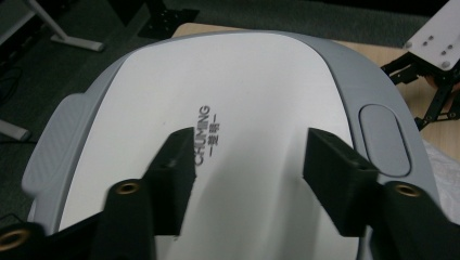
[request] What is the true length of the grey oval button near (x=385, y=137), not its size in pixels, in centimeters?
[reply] 4.0 centimeters
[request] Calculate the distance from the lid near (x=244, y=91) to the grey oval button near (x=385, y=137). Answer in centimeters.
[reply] 8.1 centimeters
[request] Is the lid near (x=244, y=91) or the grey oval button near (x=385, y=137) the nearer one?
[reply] the grey oval button
